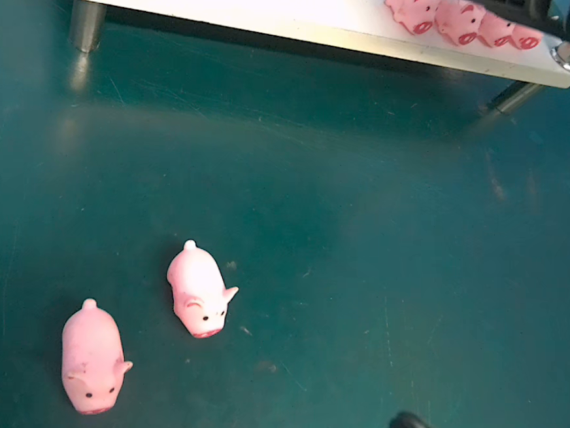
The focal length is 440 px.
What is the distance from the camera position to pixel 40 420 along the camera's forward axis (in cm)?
19.6

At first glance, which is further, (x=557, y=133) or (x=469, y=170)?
(x=557, y=133)

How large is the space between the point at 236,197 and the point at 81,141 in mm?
114

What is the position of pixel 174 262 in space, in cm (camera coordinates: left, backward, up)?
(6.5, -25.2, -2.7)

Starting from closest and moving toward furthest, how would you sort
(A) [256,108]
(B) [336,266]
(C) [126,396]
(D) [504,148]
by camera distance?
1. (C) [126,396]
2. (B) [336,266]
3. (A) [256,108]
4. (D) [504,148]

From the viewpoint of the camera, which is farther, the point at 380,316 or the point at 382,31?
the point at 382,31

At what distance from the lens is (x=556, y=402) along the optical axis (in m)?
0.39

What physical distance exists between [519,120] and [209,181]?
1.296ft

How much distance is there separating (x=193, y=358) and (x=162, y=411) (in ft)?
0.10

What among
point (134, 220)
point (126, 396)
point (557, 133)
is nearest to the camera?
point (126, 396)

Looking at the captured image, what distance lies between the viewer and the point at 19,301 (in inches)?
8.24

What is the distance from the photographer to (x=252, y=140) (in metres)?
0.34

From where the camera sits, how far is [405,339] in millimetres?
341

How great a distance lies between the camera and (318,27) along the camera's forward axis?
0.34 m

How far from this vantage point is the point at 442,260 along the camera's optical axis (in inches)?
15.60

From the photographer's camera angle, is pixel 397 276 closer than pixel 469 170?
Yes

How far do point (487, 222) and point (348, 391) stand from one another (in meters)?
0.22

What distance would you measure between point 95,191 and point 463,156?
0.36 metres

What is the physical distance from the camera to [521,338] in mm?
403

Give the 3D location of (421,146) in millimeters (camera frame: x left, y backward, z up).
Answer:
(-117, -451, 59)

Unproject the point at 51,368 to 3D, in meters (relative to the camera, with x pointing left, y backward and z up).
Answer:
(0.119, -0.206, -0.075)

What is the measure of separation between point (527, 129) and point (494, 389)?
0.30 m

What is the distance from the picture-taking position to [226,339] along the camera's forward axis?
0.27m
